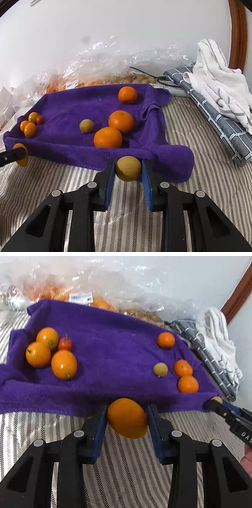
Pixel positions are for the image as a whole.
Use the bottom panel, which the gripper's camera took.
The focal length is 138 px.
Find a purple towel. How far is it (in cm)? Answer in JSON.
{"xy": [106, 343], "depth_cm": 24.0}
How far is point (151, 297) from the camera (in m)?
0.35
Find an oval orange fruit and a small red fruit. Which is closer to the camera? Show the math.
Oval orange fruit: pixel (127, 418), depth ≈ 10.6 cm
Small red fruit: pixel (65, 344), depth ≈ 17.1 cm
Compare the depths: 10.6 < 17.1
Closer to the camera: oval orange fruit
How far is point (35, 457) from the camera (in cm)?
5.1
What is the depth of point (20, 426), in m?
0.10
